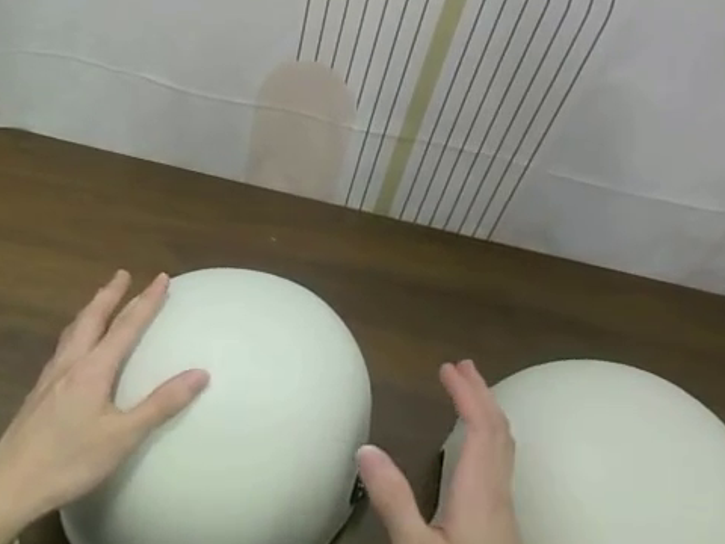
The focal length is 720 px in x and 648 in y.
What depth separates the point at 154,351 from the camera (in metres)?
0.47

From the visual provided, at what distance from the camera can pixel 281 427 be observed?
48.4cm

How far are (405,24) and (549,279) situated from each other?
1.147ft

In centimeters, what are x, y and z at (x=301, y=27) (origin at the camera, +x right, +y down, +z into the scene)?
(-5.3, -23.6, 60.2)

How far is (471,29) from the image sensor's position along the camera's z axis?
59.3 centimetres

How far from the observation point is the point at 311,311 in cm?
53.1

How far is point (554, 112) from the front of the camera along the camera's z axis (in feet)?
2.10

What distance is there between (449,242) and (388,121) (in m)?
0.17

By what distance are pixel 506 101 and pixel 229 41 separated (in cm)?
26.0

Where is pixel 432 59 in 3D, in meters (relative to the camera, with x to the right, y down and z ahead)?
(0.063, -0.208, 0.619)

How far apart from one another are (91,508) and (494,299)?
1.423 ft

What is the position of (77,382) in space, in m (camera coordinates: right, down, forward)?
(-0.164, 0.069, 0.426)

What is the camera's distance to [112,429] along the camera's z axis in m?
0.42

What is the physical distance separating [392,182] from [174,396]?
0.39 meters

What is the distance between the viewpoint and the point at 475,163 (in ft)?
2.32

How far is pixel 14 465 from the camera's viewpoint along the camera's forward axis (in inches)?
15.79

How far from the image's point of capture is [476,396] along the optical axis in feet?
1.43
